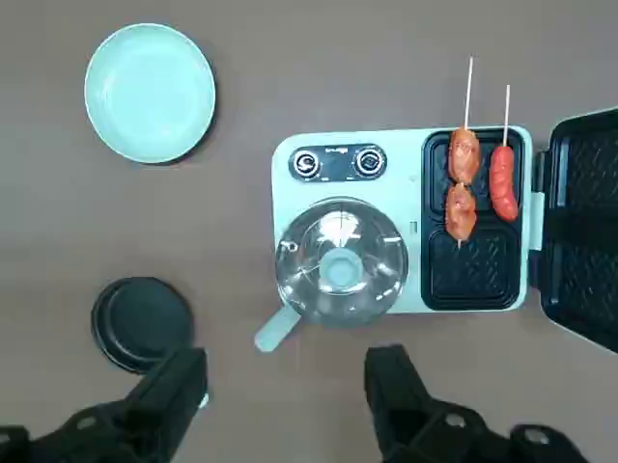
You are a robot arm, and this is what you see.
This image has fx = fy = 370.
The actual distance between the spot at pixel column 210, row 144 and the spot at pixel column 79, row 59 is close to 24 centimetres.
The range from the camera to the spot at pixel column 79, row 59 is 57 centimetres.
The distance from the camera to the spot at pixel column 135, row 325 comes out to 61 centimetres.
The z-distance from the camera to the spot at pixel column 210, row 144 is 58 centimetres.
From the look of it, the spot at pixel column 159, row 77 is 57 centimetres from the camera.
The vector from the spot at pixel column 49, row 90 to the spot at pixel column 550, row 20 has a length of 76 centimetres.
